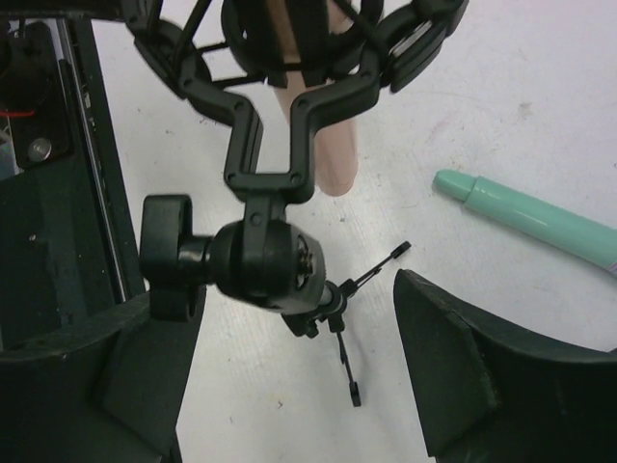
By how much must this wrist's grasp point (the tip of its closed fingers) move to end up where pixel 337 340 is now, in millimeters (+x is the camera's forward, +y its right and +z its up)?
(217, 33, -87)

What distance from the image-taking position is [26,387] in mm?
53

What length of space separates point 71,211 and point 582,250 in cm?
52.5

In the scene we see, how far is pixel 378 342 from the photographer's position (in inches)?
14.24

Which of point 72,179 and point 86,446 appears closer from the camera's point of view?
point 86,446

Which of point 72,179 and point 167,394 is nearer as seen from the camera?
point 167,394

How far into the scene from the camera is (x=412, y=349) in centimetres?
12.5

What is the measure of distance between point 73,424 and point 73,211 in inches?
17.09

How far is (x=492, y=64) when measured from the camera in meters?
0.41

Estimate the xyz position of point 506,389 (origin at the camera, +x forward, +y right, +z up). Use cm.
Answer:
(6.8, 3.6, -2.9)

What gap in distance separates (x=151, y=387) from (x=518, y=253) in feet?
1.19

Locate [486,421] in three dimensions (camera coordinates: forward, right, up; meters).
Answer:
(0.075, 0.036, -0.038)

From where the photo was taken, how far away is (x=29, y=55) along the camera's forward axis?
0.48 meters

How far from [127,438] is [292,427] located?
1.003 ft

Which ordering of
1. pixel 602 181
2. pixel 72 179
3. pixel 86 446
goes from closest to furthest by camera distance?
pixel 86 446
pixel 602 181
pixel 72 179

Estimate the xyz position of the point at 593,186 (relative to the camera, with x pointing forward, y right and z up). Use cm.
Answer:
(36.8, 28.1, 4.3)

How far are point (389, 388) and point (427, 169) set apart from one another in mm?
219

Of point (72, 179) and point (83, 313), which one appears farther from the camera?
point (72, 179)

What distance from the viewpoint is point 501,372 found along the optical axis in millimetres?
70

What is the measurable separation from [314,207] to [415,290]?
28.0 cm

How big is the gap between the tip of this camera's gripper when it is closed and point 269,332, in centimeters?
24.4

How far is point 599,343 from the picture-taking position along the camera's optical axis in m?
0.34

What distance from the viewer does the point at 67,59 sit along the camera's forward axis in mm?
481

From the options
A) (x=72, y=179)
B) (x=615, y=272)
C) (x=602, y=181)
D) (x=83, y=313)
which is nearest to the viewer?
(x=615, y=272)

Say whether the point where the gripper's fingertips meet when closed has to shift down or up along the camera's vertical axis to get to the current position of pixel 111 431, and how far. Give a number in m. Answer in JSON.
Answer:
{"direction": "down", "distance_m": 0.023}

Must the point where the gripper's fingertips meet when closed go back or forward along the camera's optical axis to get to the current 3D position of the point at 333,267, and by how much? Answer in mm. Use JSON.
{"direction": "forward", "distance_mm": 234}

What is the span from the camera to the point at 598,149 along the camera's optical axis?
1.229 ft
